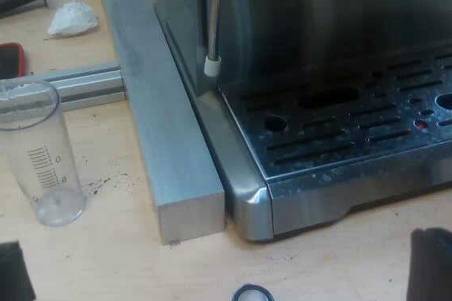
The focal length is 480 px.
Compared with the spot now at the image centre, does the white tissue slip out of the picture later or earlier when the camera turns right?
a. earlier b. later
a. earlier
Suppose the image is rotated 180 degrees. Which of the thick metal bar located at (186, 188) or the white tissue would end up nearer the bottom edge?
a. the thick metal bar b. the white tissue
b. the white tissue
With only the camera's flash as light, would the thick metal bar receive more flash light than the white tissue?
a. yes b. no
a. yes
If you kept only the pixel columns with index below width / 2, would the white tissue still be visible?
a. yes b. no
a. yes
